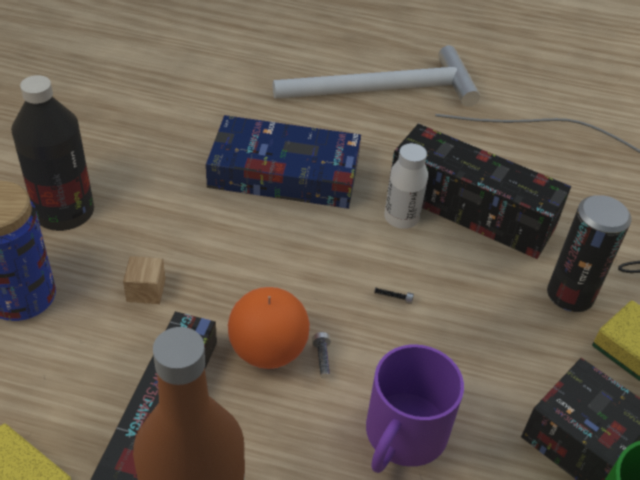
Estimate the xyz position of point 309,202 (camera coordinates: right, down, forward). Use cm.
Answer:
(-1.3, -4.5, 102.2)

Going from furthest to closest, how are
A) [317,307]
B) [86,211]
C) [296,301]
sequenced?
[86,211] → [317,307] → [296,301]

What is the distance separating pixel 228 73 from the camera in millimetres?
1196

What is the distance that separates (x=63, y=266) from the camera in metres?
0.93

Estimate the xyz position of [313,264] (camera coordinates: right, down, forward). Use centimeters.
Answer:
(-0.7, 2.8, 95.6)

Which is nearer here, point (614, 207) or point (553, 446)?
point (553, 446)

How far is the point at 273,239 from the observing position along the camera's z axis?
0.98 meters

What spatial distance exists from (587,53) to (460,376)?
715 mm

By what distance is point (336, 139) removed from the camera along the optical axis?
3.437 feet

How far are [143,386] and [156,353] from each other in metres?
0.31

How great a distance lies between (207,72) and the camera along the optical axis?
1.20 metres

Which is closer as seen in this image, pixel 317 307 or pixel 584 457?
pixel 584 457

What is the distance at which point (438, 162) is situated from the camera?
0.98 m

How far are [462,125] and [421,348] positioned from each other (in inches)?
17.83

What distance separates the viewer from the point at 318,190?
1006 mm

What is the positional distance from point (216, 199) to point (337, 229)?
0.497ft

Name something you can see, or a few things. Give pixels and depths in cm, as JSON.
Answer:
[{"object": "box", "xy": [284, 161], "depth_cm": 101.4}]

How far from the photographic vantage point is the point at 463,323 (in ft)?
2.99
